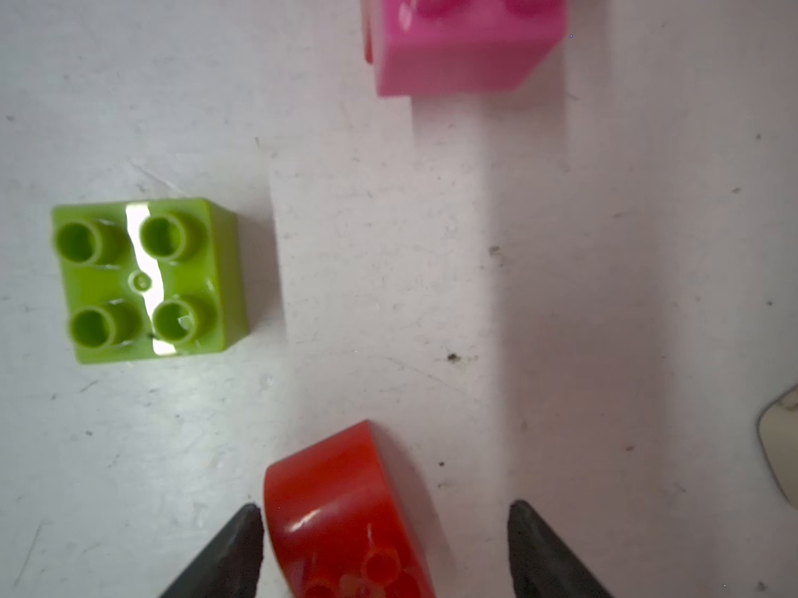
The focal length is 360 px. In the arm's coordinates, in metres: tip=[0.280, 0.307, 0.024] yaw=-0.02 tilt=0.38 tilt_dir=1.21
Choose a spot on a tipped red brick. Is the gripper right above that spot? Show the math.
Tipped red brick: at (348, 514)
Going straight down, the gripper lands at: (392, 522)
Error right in the picture ≈ -0.011 m
Error up in the picture ≈ 0.008 m
Picture right, in the arm's axes = (cos(yaw), sin(yaw)) = (cos(-0.02), sin(-0.02)) = (1.000, -0.020)
Picture up, in the arm's axes = (-sin(yaw), cos(yaw)) = (0.020, 1.000)
Move = error right × picture right + error up × picture up = -0.011 × (1.000, -0.020) + 0.008 × (0.020, 1.000) = (-0.011, 0.008) m
Target = tip + move = (0.280, 0.307) + (-0.011, 0.008) = (0.269, 0.315) m
Distance to move = √((-0.011)² + 0.008²) = 0.014 m
Lined up (within 0.02 m)? 0.014 < 0.02, so yes
